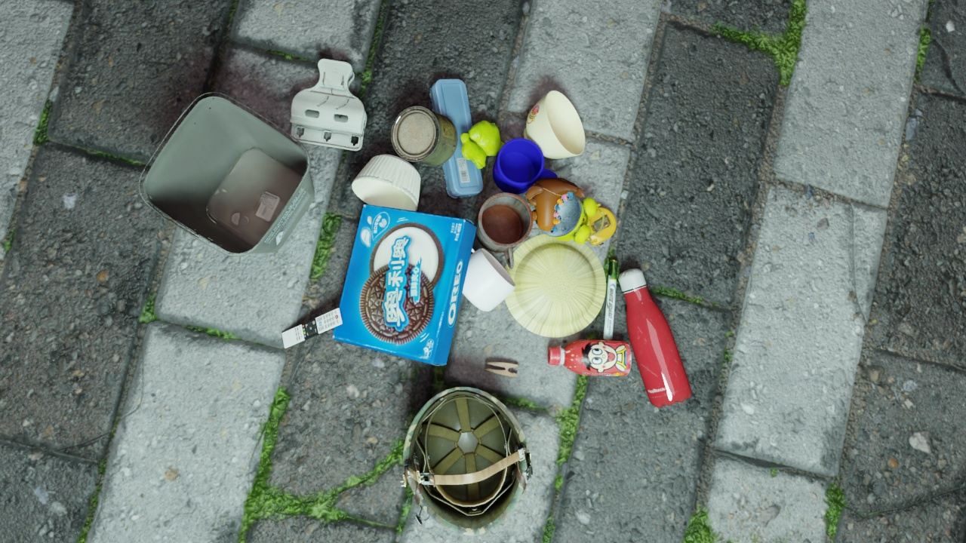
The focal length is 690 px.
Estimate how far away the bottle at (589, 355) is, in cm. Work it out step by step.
Opposite edges: (548, 357), (631, 357)
Actual size across the view: about 14.3 cm
Size in pixels = 631 - 548 = 83 px
Distance from the camera = focal length * actual size / size in pixels = 690 * 14.3 / 83 = 118.9 cm
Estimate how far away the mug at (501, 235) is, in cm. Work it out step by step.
Opposite edges: (518, 195), (489, 251)
Actual size across the view: about 10.7 cm
Size in pixels = sqrt((518 - 489)^2 + (251 - 195)^2) = 63 px
Distance from the camera = focal length * actual size / size in pixels = 690 * 10.7 / 63 = 117.2 cm
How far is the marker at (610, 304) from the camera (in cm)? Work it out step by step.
Opposite edges: (613, 258), (607, 340)
Actual size across the view: about 14.5 cm
Size in pixels = sqrt((613 - 607)^2 + (340 - 258)^2) = 82 px
Distance from the camera = focal length * actual size / size in pixels = 690 * 14.5 / 82 = 122.0 cm
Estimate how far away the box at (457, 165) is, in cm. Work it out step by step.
Opposite edges: (445, 79), (467, 197)
Actual size across the view: about 21.3 cm
Size in pixels = sqrt((467 - 445)^2 + (197 - 79)^2) = 120 px
Distance from the camera = focal length * actual size / size in pixels = 690 * 21.3 / 120 = 122.5 cm
